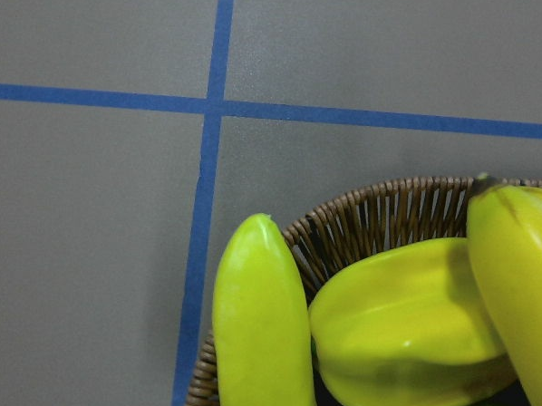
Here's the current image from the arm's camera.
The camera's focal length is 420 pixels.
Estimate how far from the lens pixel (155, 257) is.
Close to 0.224 meters.
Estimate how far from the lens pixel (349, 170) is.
Close to 0.243 meters.
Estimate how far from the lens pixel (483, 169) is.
Close to 0.248 meters.
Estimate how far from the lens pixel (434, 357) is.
Close to 0.149 meters.
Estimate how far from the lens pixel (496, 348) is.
Close to 0.147 meters.
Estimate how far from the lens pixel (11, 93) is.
Close to 0.245 meters.
